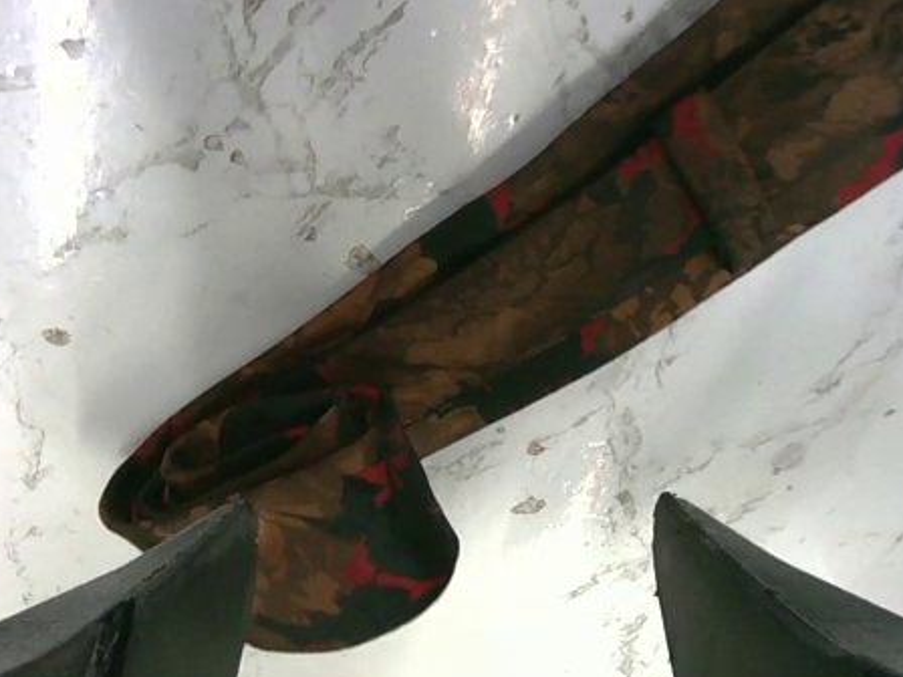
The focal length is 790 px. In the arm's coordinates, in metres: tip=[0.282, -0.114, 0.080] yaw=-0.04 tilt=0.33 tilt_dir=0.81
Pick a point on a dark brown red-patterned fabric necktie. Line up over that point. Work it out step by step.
Dark brown red-patterned fabric necktie: at (857, 51)
Spot straight below the gripper: (403, 357)
Offset right in the picture ≈ 0.101 m
Offset up in the picture ≈ 0.067 m
Picture right, in the arm's axes = (cos(yaw), sin(yaw)) = (cos(-0.04), sin(-0.04)) = (0.999, -0.040)
Picture up, in the arm's axes = (-sin(yaw), cos(yaw)) = (0.040, 0.999)
Move = offset right × picture right + offset up × picture up = 0.101 × (0.999, -0.040) + 0.067 × (0.040, 0.999) = (0.104, 0.063) m
Goal = tip + move = (0.282, -0.114) + (0.104, 0.063) = (0.386, -0.051) m
Distance to move = √(0.104² + 0.063²) = 0.122 m
Already lined up (within 0.02 m)? 0.122 ≥ 0.02, so no
